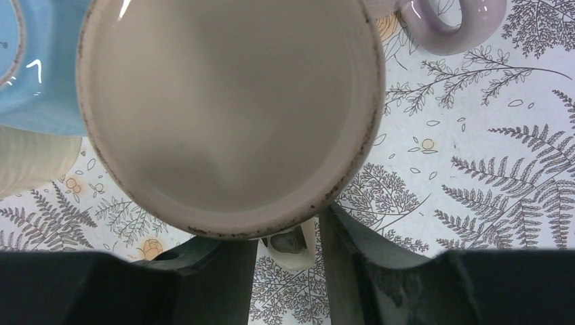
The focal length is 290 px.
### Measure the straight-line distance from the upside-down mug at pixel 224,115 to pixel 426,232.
about 17.6 cm

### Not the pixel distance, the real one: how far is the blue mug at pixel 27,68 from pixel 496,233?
about 26.5 cm

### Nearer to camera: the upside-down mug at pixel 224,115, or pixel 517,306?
pixel 517,306

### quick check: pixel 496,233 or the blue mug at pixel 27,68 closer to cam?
the blue mug at pixel 27,68

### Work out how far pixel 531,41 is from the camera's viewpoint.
about 18.0 cm

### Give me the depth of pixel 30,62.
about 10.2 cm

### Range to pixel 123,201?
about 22.7 cm

